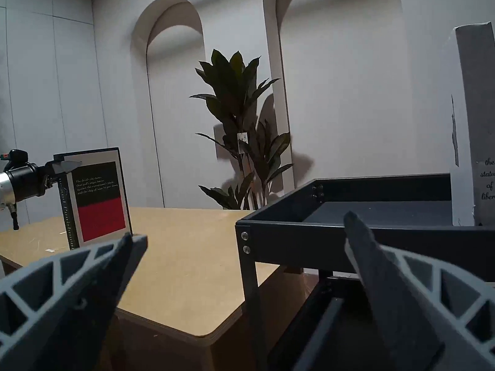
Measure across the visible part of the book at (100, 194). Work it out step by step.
True span: about 16.8 cm
Edge pixels: (61, 201), (124, 191)
Apparent span = sqrt((124 - 61)^2 + (201 - 191)^2) = 64 px
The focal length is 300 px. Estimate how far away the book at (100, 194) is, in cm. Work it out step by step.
Distance from the camera = focal length * true span / apparent span = 300 * 16.8 / 64 = 78.8 cm
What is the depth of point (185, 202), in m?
2.600
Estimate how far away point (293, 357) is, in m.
0.525
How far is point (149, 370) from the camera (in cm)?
131.1
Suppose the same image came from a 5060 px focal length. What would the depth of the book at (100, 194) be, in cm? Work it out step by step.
Distance from the camera = focal length * true span / apparent span = 5060 * 16.8 / 64 = 1328.2 cm
